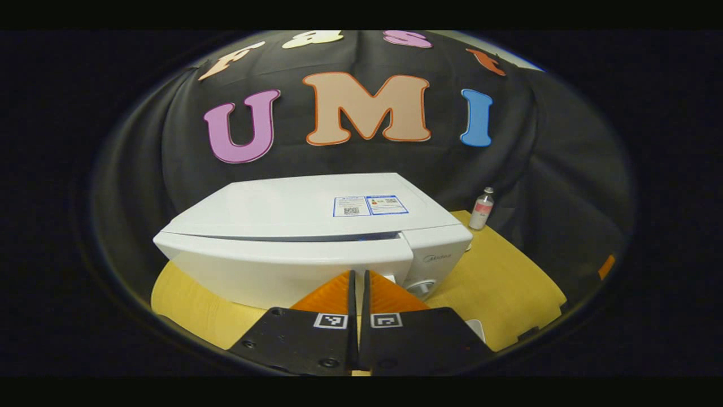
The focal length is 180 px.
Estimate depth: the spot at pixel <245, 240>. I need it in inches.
Roughly 5.9 inches from the viewpoint.
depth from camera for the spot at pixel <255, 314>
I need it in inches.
Depth: 9.3 inches.
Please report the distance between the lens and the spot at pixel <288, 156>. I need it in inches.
The depth is 19.0 inches.
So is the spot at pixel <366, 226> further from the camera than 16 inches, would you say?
no
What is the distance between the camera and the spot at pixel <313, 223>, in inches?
Looks like 7.0 inches.
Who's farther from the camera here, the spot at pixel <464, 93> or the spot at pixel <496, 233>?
The spot at pixel <496, 233>.
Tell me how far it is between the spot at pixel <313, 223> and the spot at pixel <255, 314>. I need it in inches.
Estimated: 10.3 inches.
